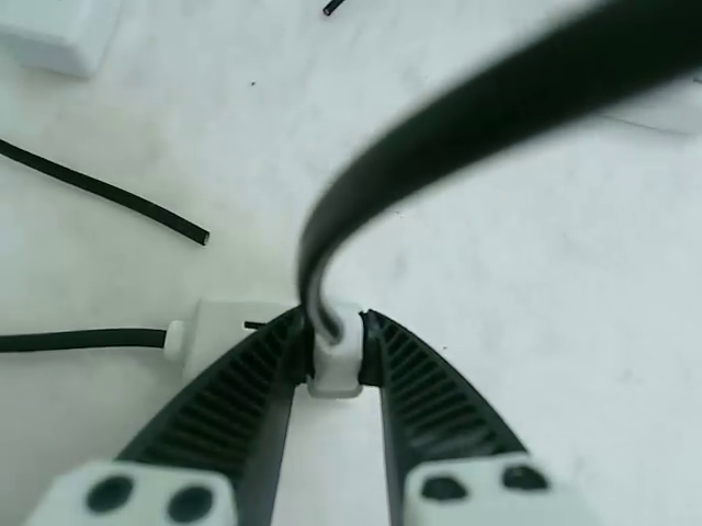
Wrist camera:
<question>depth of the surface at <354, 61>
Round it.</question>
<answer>roughly 0.18 meters</answer>
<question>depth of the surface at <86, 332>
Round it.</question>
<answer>roughly 0.15 meters</answer>
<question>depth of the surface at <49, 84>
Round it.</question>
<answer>roughly 0.17 meters</answer>
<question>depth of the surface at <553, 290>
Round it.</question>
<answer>roughly 0.17 meters</answer>
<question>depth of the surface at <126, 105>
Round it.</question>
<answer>roughly 0.17 meters</answer>
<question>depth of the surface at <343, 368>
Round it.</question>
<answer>roughly 0.12 meters</answer>
